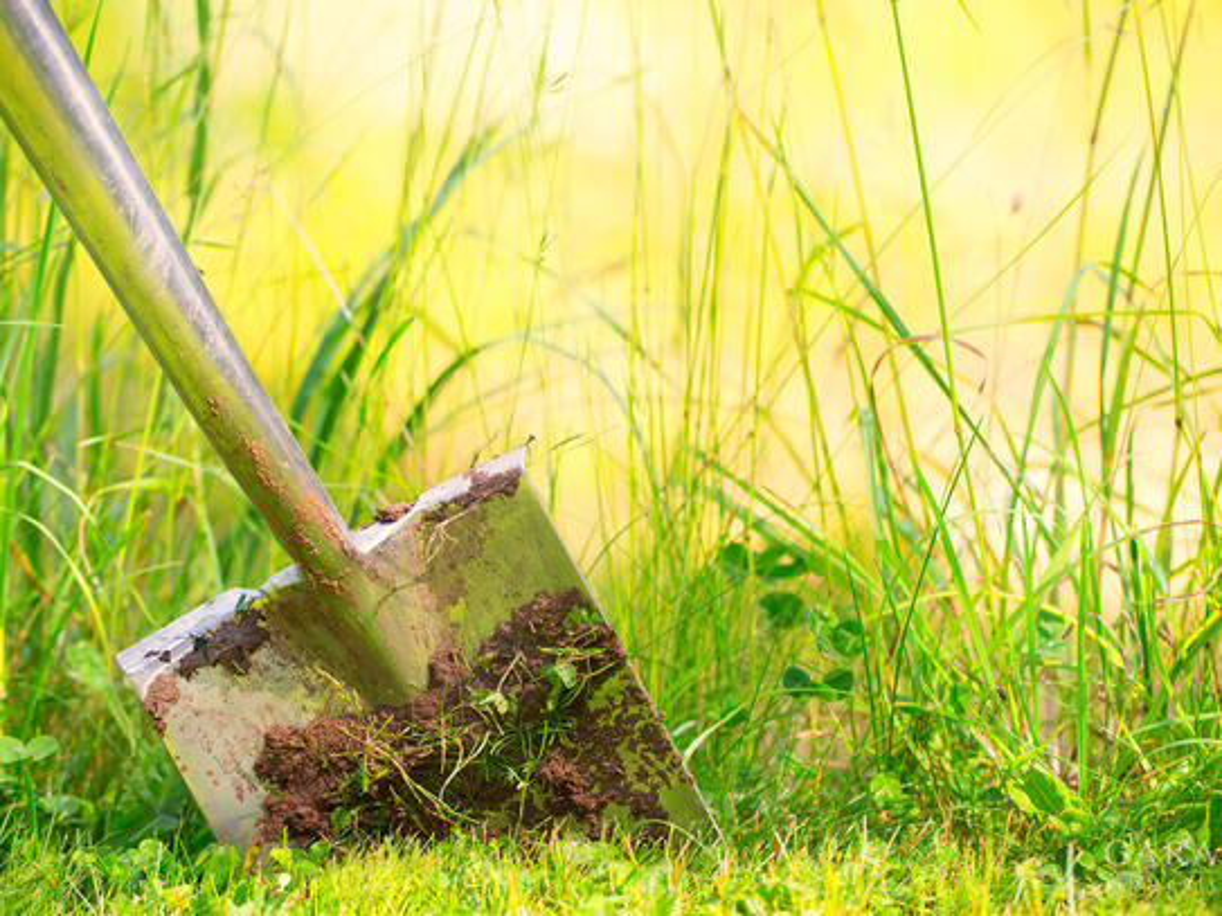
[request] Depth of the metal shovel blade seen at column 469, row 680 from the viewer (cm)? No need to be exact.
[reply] 70
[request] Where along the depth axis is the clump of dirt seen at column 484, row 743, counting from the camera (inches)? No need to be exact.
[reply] 27
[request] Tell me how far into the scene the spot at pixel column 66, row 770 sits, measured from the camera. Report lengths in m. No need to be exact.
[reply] 0.79
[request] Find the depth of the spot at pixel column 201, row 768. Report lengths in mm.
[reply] 681
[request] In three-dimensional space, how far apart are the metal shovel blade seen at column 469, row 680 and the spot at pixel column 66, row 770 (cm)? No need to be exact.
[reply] 21
